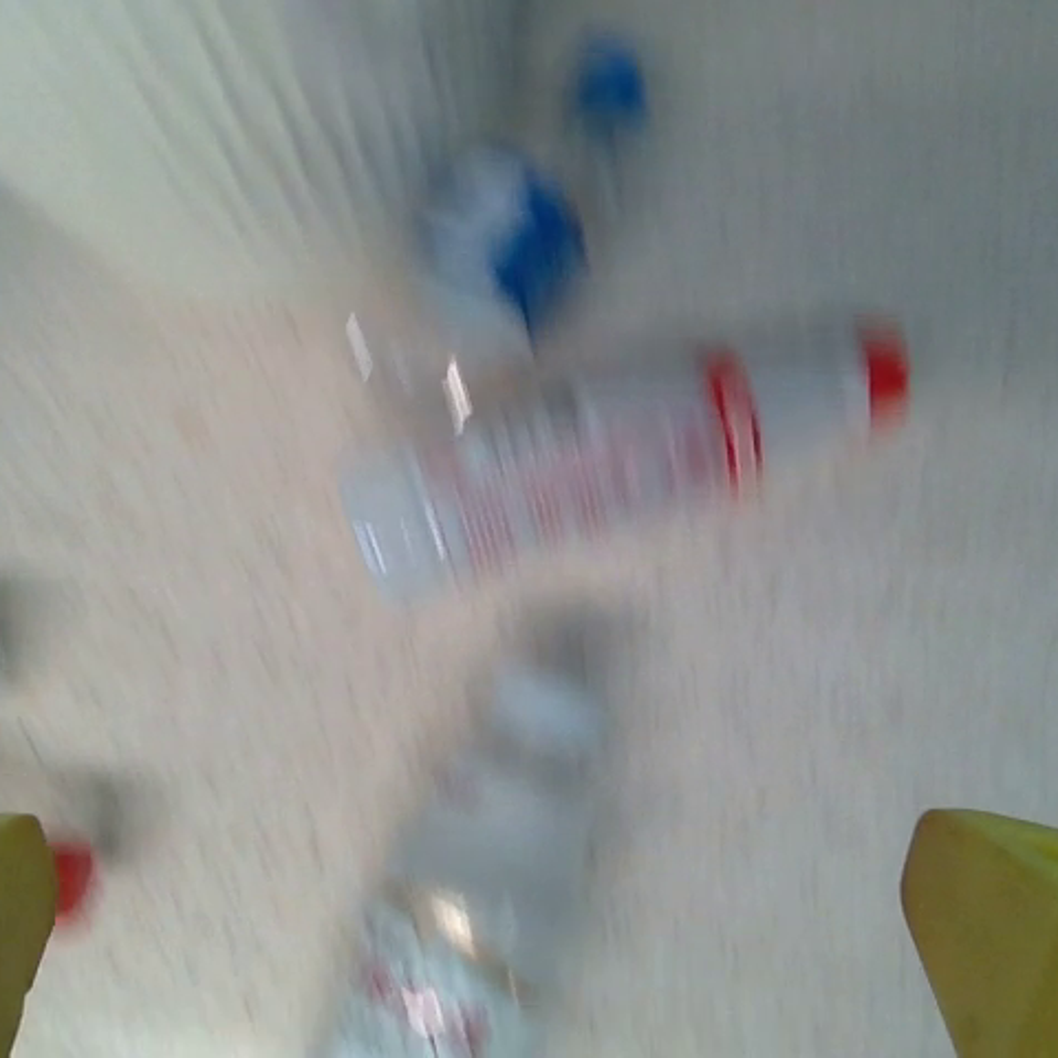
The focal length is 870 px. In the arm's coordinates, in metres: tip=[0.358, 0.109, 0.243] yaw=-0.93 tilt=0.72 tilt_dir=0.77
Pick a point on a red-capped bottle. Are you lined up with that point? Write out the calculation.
Red-capped bottle: pixel (616, 452)
Spot straight below the gripper: (542, 798)
Error right in the image ≈ 0.029 m
Error up in the image ≈ 0.108 m
Image right, in the arm's axes = (cos(yaw), sin(yaw)) = (cos(-0.93), sin(-0.93)) = (0.598, -0.802)
Image up, in the arm's axes = (-sin(yaw), cos(yaw)) = (0.802, 0.598)
Move = error right · image right + error up · image up = 0.029 · (0.598, -0.802) + 0.108 · (0.802, 0.598) = (0.104, 0.041) m
Goal = tip + move = (0.358, 0.109) + (0.104, 0.041) = (0.462, 0.150) m
Distance to move = √(0.104² + 0.041²) = 0.112 m
Lined up (within 0.02 m)? 0.112 ≥ 0.02, so no
